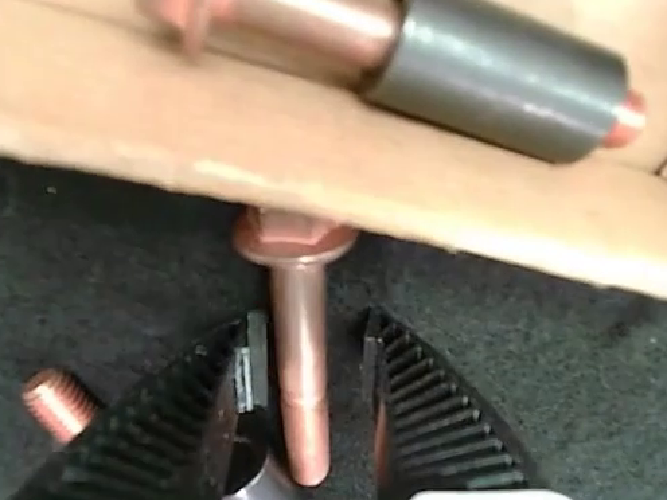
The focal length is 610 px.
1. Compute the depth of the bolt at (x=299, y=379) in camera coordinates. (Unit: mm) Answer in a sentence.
The bolt at (x=299, y=379) has a depth from the camera of 117 millimeters.
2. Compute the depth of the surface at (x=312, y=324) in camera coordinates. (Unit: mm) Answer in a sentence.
The surface at (x=312, y=324) has a depth from the camera of 114 millimeters.
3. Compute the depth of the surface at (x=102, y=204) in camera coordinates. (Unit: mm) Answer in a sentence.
The surface at (x=102, y=204) has a depth from the camera of 107 millimeters.
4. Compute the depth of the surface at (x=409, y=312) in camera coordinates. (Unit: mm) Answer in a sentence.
The surface at (x=409, y=312) has a depth from the camera of 132 millimeters.
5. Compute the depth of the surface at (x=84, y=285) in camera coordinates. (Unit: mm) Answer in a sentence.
The surface at (x=84, y=285) has a depth from the camera of 114 millimeters.
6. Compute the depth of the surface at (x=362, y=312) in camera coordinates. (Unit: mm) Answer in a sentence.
The surface at (x=362, y=312) has a depth from the camera of 131 millimeters.
